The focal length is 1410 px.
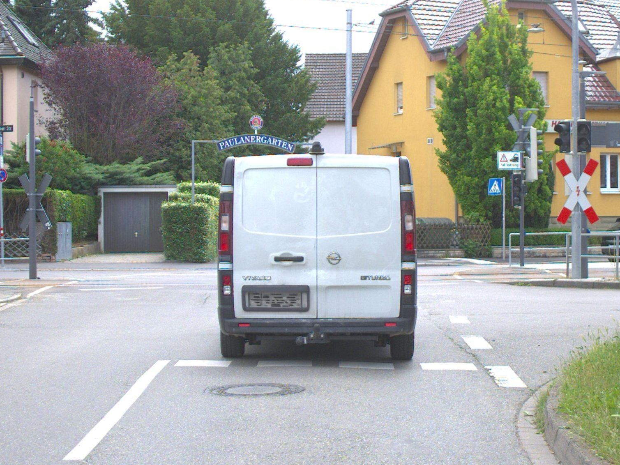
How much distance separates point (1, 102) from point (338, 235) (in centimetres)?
4505

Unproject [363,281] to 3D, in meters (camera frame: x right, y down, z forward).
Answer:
(0.47, 0.43, 12.38)

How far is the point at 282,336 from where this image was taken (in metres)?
12.3

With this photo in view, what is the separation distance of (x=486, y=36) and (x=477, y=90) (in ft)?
6.61

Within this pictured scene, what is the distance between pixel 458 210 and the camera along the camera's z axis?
54.7 metres

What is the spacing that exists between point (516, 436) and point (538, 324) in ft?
27.7

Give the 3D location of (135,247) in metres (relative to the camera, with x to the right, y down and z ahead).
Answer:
(-6.37, 0.53, 51.31)

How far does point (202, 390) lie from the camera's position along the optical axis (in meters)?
11.2

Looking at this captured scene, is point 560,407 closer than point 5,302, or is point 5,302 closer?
point 560,407

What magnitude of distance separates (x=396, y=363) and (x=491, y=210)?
39216 mm

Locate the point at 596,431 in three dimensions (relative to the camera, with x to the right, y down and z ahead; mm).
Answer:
(1651, 1137, 8115)

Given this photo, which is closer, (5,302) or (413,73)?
(5,302)

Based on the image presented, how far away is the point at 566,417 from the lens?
919cm

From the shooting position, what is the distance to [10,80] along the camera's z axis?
5531 cm

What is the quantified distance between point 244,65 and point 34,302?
41.4 m

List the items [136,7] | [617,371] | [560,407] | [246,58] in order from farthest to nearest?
[136,7], [246,58], [617,371], [560,407]

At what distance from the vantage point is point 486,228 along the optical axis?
51.4 m

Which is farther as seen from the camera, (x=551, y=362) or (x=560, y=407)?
(x=551, y=362)

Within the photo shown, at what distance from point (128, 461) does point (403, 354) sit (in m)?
5.05

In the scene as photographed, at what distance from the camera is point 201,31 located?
63.5 meters

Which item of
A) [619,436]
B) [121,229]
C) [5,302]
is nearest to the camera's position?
[619,436]

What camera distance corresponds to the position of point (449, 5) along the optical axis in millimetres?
57266

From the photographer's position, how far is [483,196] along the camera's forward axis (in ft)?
170
